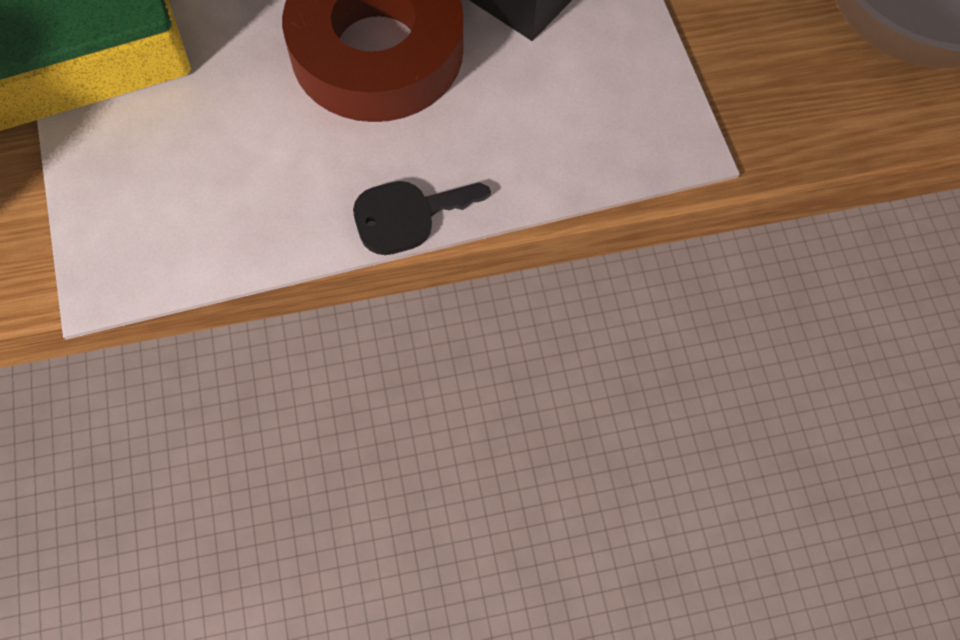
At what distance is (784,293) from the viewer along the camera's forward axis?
1.173m

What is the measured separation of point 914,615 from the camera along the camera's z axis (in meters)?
1.029

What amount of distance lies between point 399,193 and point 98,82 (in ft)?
0.396

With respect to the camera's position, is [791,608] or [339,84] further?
[791,608]

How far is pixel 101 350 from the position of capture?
113.0cm

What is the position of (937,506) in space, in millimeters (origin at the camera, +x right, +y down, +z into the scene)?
(525, 214, 1075)

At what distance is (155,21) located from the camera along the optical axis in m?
0.335

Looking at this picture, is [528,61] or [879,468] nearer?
[528,61]

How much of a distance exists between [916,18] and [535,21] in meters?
0.156

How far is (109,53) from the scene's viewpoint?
13.35 inches

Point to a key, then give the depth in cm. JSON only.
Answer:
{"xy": [406, 213], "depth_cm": 34.0}

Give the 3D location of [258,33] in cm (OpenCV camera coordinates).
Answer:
(-8.8, -11.4, 37.4)

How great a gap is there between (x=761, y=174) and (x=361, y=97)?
15.3 cm

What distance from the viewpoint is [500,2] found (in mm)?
369

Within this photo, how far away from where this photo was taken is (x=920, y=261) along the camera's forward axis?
1.193 metres

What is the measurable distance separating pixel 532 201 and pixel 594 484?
2.543ft

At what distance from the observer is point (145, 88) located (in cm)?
36.3

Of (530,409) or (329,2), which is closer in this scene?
(329,2)
